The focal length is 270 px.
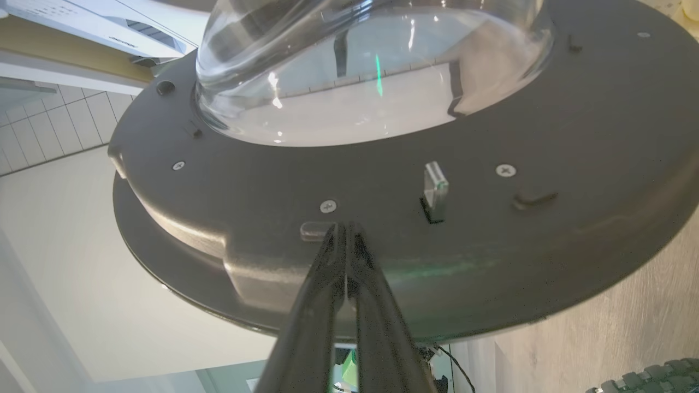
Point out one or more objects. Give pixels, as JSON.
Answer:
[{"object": "latch", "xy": [434, 188]}]

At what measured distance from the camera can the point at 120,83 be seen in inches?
19.72

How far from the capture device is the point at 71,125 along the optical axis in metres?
1.018

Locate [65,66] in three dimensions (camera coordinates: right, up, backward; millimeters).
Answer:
(-435, 201, -386)

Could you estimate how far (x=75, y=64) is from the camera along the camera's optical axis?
1.320 ft

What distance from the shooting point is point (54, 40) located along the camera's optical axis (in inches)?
14.15

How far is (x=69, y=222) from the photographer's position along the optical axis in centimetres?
114.9

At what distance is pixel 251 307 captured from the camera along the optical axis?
105 mm

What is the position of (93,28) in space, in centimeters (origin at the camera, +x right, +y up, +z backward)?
(-35.1, 23.2, -34.7)

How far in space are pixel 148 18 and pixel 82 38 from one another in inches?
6.67

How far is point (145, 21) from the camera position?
1.140 feet

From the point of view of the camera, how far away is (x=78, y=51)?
1.309ft
